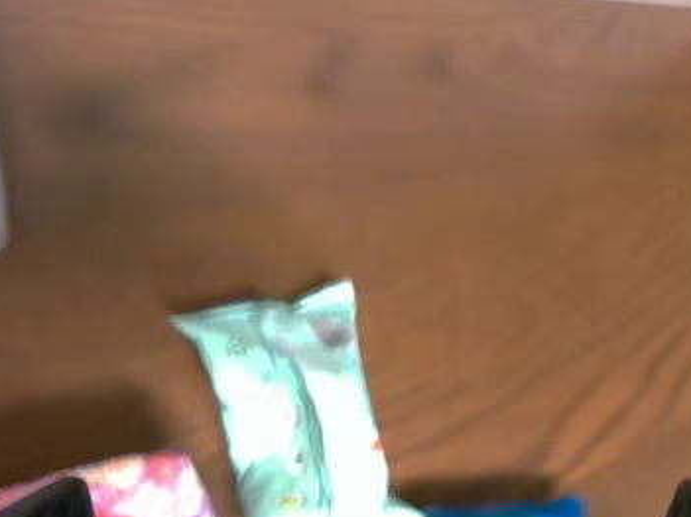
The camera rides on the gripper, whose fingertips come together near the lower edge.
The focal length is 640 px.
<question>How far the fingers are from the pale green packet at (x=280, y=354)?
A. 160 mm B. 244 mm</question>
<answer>A. 160 mm</answer>
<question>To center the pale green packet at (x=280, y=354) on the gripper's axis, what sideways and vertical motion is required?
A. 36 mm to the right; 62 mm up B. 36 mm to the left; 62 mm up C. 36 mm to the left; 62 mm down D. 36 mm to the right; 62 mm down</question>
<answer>C. 36 mm to the left; 62 mm down</answer>
